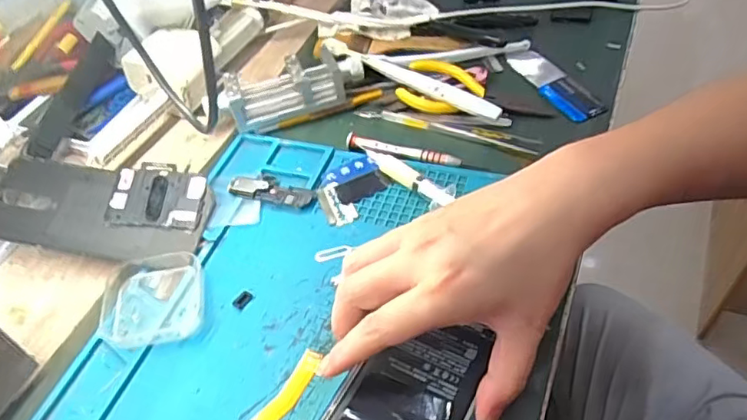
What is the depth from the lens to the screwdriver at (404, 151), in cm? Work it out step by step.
Edges: (346, 140), (461, 164)
Physical span across the line of sight ≈ 9.3 cm
Apparent span = √((461 − 346)² + (164 − 140)²) = 117 px
Focal length ≈ 570 px
Distance from the camera = focal length × physical span / apparent span = 570 × 9.3 / 117 = 45.3 cm
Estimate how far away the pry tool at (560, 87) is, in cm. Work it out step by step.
Edges: (515, 54), (592, 118)
Physical span across the line of sight ≈ 8.6 cm
Apparent span = √((592 − 515)² + (118 − 54)²) = 100 px
Distance from the camera = focal length × physical span / apparent span = 570 × 8.6 / 100 = 49.0 cm
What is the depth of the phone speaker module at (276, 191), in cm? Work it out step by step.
Edges: (231, 180), (315, 201)
Physical span across the line of sight ≈ 6.7 cm
Apparent span = √((315 − 231)² + (201 − 180)²) = 87 px
Distance from the camera = focal length × physical span / apparent span = 570 × 6.7 / 87 = 43.9 cm
